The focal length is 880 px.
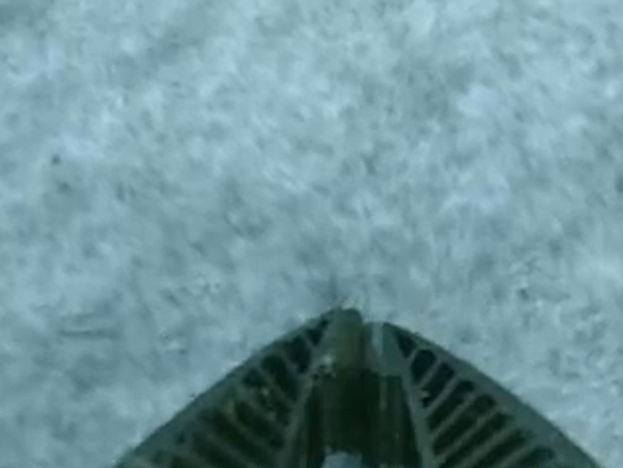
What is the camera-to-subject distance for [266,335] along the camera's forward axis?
0.128 meters

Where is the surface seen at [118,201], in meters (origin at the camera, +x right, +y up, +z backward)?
(-0.027, 0.005, -0.131)

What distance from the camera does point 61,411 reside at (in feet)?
0.440

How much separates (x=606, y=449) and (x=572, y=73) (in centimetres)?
5.3

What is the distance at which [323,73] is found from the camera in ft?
0.407

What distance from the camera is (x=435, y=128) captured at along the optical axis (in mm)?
121

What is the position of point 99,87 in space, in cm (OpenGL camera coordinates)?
(-3.0, 2.1, -13.1)

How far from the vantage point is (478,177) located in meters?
0.120

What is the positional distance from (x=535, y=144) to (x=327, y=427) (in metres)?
0.046

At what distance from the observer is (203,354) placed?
13.0 centimetres

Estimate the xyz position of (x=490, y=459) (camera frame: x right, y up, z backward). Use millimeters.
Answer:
(19, -24, -95)

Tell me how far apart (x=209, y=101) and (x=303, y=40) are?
16 mm

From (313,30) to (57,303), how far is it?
5.3cm

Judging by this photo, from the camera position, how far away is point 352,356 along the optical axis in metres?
0.115

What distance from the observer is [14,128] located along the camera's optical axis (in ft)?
0.437

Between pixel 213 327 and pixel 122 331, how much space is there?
0.042 ft

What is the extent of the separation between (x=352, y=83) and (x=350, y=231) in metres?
0.021

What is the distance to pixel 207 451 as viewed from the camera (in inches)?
3.90
